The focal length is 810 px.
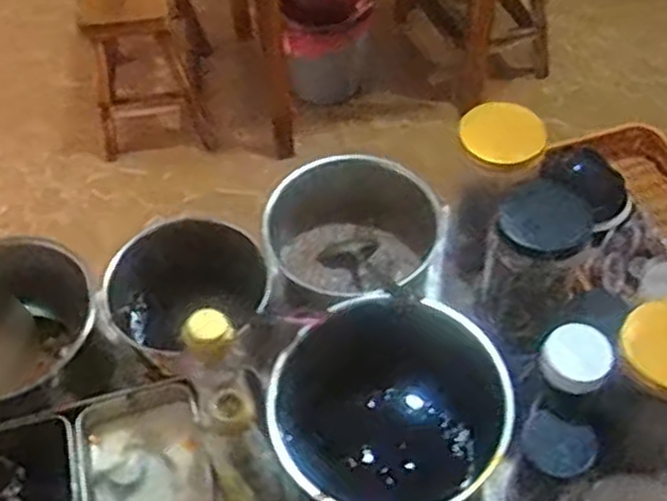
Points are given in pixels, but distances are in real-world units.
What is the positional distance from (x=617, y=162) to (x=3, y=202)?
1424 mm

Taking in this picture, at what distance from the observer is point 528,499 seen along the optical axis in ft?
2.383

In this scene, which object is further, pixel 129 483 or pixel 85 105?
pixel 85 105

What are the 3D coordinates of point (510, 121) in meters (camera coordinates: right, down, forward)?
(0.167, -0.122, 0.752)

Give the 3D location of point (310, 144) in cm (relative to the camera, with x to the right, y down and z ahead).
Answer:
(-5.6, -25.3, 191.8)

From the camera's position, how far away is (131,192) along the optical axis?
1804 mm

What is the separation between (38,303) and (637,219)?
2.012 ft

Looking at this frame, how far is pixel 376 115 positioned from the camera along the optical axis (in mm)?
1896

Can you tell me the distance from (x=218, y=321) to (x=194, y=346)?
0.026 meters

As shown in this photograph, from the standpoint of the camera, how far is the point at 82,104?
6.655 feet

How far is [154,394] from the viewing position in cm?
75.8

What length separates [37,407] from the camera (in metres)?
0.733

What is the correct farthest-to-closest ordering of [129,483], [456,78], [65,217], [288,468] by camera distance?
1. [456,78]
2. [65,217]
3. [129,483]
4. [288,468]

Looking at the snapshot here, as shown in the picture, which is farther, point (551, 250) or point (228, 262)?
point (228, 262)

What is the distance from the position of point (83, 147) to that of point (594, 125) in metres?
1.243

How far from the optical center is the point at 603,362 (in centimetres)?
62.6

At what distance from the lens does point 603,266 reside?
0.813 m

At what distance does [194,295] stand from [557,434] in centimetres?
35.0

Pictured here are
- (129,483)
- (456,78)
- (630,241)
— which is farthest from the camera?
(456,78)

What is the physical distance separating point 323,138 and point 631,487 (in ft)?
4.361

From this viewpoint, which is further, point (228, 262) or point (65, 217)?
point (65, 217)

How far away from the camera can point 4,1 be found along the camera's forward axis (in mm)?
2265

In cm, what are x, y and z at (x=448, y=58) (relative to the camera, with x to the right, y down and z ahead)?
(28.2, -47.1, 195.3)
